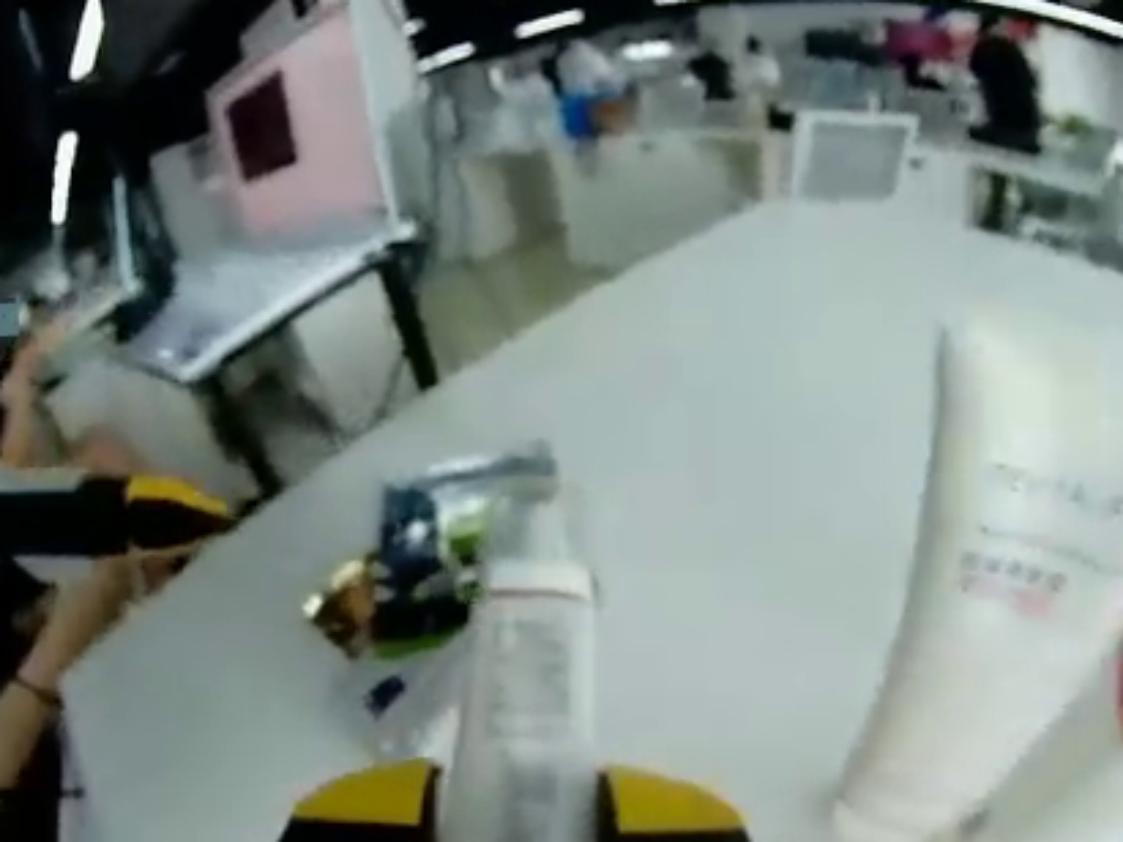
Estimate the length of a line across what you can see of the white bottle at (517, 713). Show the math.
True size ≈ 2.6 cm
Edge pixels: (460, 713), (594, 713)
Size in the image = 594 − 460 = 134 px
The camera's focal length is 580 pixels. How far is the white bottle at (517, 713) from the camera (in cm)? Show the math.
Depth = focal length × true size ÷ size in the image = 580 × 2.6 ÷ 134 = 11.3 cm
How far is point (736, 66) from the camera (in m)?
2.865
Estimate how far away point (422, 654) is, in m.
0.276
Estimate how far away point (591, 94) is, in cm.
223.3
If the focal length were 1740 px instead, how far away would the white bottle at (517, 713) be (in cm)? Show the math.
Depth = focal length × true size ÷ size in the image = 1740 × 2.6 ÷ 134 = 33.8 cm
